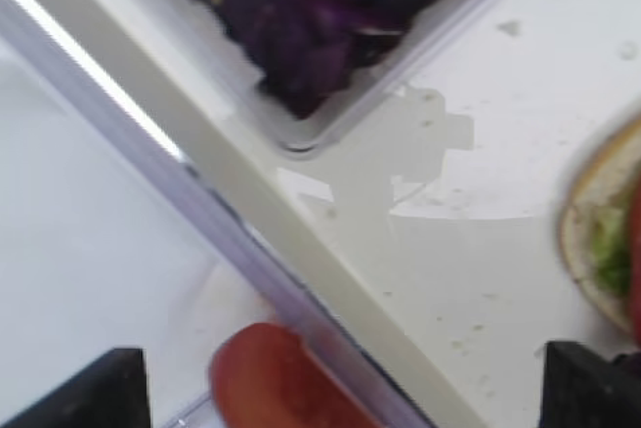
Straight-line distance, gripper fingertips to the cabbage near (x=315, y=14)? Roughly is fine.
107mm

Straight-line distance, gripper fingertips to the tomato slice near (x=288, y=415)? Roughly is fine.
75mm

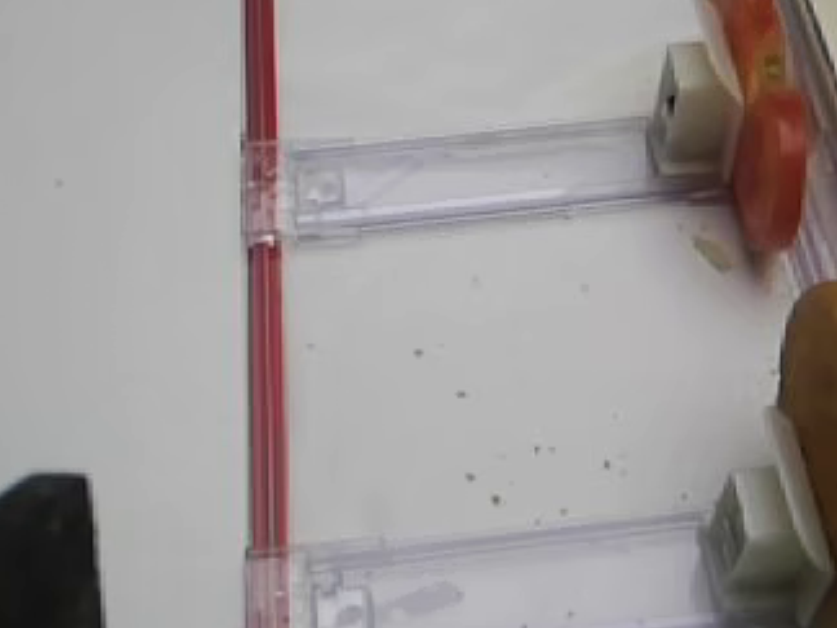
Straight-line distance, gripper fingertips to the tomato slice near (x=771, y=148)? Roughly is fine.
250mm

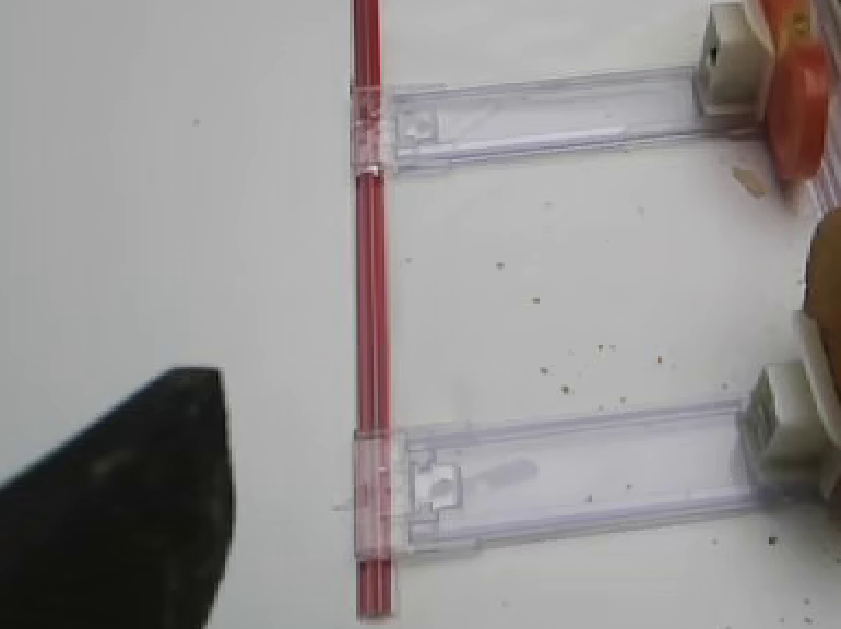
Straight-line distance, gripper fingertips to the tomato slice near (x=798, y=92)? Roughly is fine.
251mm

